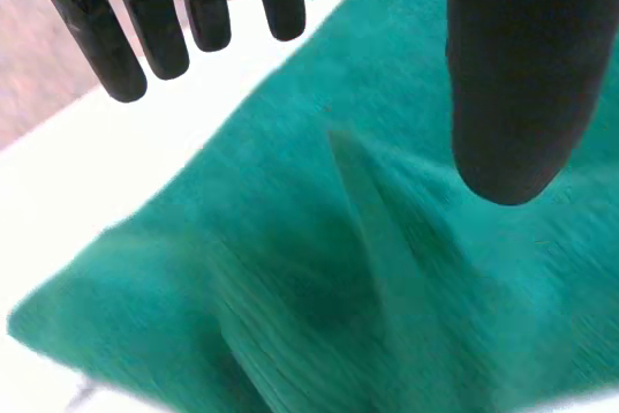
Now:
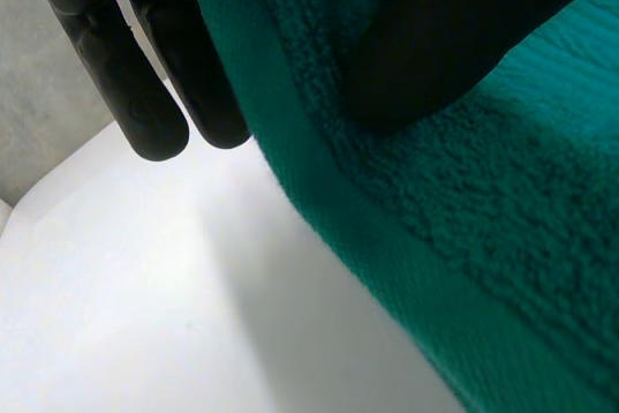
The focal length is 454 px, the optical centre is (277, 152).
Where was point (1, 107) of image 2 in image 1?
out of view
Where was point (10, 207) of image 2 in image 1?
out of view
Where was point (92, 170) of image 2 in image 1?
out of view
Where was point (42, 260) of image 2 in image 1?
out of view
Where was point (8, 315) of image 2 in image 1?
out of view
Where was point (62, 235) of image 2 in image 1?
out of view
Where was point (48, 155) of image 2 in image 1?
out of view
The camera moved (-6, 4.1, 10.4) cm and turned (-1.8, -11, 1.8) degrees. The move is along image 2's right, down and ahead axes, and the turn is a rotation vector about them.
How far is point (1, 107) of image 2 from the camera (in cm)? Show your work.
Match in image 1: out of view, so can't triangulate
Depth ≈ 55.7 cm
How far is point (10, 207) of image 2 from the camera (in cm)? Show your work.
Match in image 1: out of view, so can't triangulate
Depth ≈ 58.5 cm
